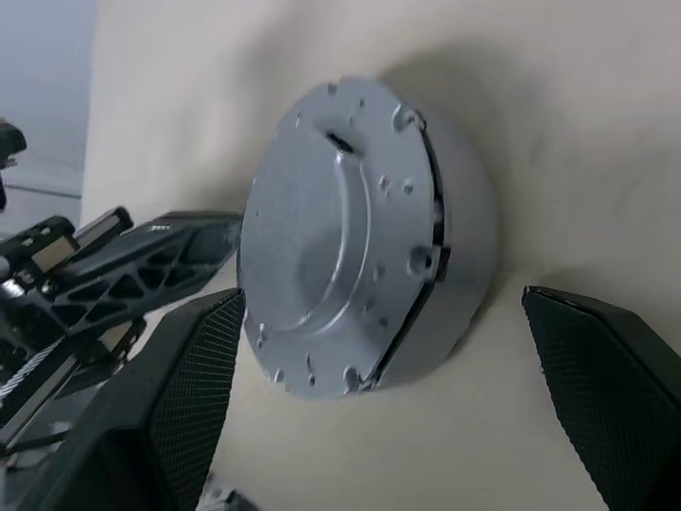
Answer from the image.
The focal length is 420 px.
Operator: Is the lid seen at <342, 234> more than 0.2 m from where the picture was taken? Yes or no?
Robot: no
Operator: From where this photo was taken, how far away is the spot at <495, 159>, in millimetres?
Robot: I'd estimate 115 mm.
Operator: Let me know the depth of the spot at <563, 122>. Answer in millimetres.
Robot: Looks like 103 mm.
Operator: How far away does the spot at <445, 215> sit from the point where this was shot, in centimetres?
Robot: Close to 9.2 cm.
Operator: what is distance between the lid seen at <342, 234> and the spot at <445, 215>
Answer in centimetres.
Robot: Looks like 2.5 cm.
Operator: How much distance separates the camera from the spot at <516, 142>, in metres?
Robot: Maybe 0.111 m.
